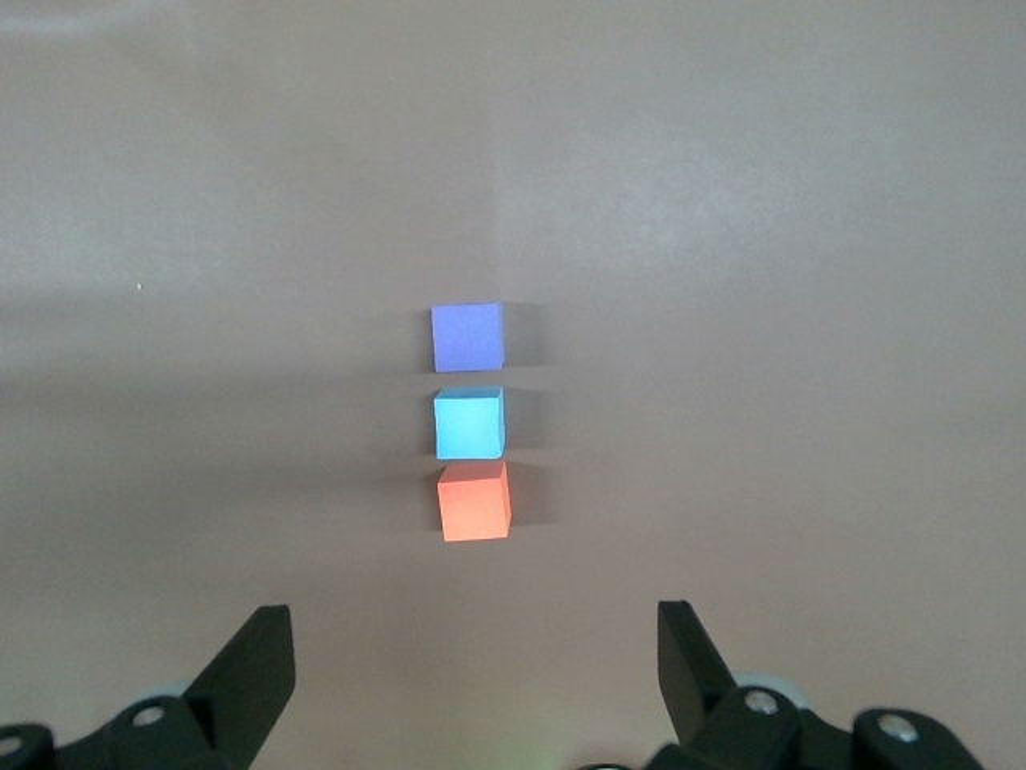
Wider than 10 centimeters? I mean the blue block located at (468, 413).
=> no
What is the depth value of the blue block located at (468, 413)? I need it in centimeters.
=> 58.6
